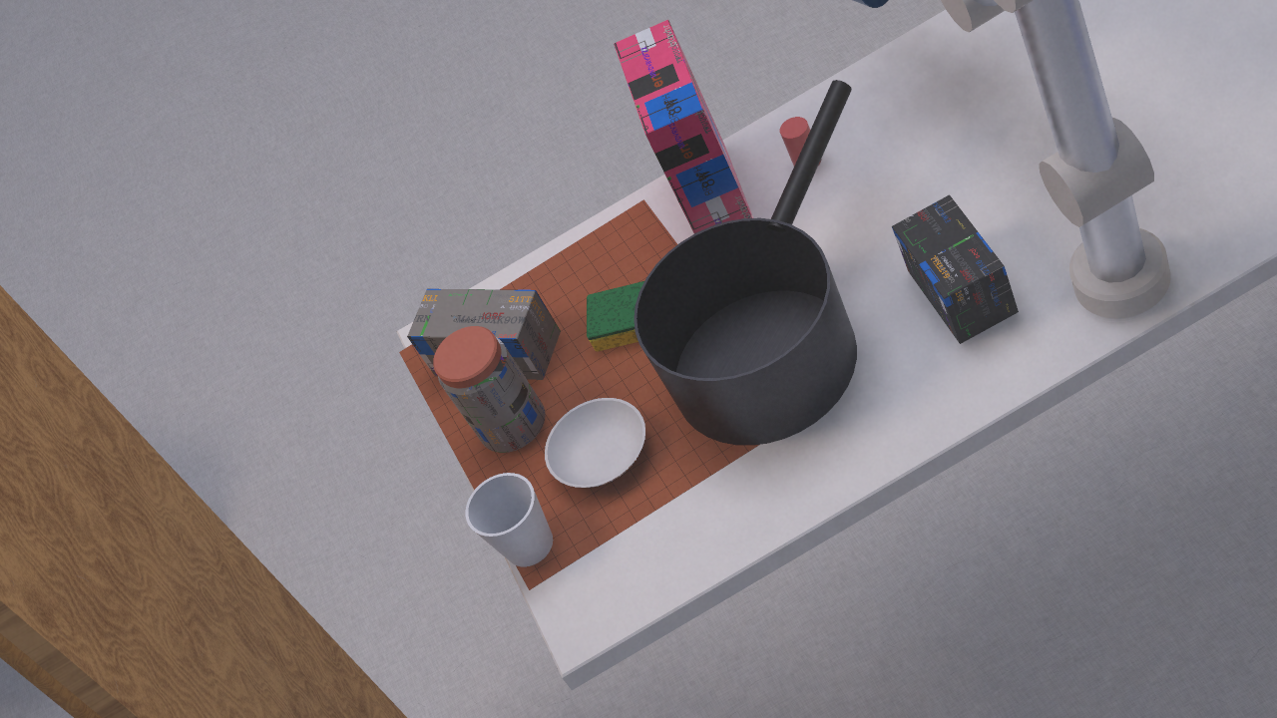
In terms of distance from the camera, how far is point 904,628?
8.626 feet

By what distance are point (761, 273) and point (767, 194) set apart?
0.475ft

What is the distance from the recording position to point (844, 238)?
2021 mm

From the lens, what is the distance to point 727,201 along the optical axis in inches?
79.47

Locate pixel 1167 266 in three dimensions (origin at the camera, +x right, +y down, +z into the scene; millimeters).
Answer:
(503, -88, 1827)

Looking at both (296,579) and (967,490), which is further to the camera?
(296,579)

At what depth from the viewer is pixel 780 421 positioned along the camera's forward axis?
6.131ft

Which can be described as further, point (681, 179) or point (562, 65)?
point (562, 65)

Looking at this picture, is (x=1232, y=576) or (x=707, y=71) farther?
(x=707, y=71)

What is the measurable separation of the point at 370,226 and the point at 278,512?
609 millimetres

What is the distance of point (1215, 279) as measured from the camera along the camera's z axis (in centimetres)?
183.1

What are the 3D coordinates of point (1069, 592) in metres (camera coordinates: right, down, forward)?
(0.579, 0.314, 2.577)

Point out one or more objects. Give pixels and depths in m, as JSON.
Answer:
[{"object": "pot", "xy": [752, 316], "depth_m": 1.994}]

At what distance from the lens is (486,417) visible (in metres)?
1.946

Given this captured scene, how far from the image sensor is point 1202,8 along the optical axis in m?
2.044

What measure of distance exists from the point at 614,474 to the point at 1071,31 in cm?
63.8

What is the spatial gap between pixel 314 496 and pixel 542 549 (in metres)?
1.328

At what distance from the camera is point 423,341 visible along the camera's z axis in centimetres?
204.7
